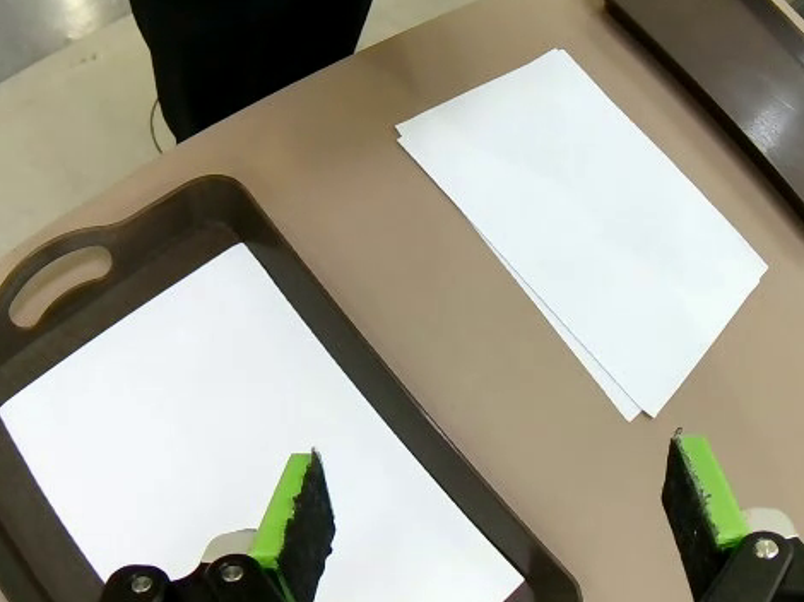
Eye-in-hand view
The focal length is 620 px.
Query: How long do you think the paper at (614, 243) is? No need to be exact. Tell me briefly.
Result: About 30cm, I think.
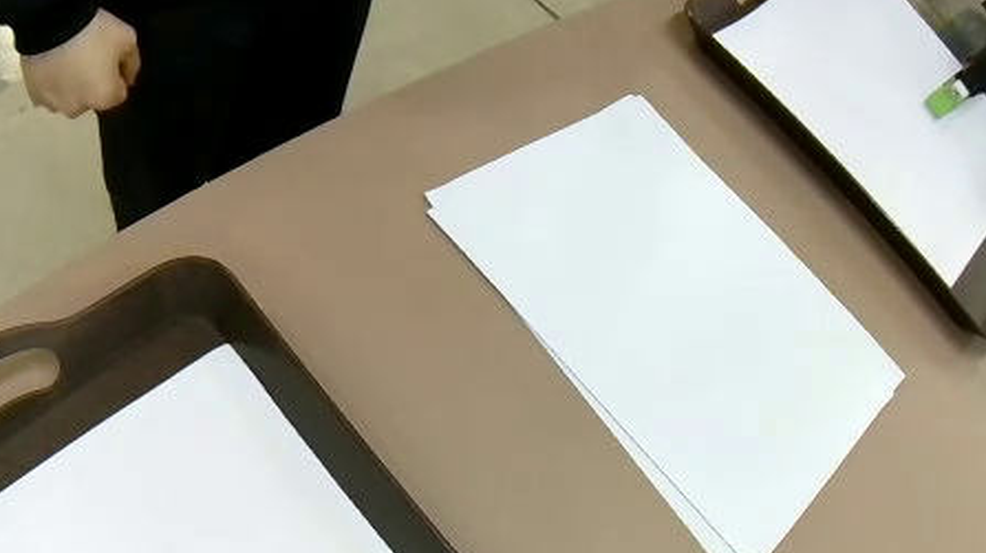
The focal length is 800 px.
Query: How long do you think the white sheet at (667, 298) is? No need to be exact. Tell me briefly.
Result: About 30cm, I think.
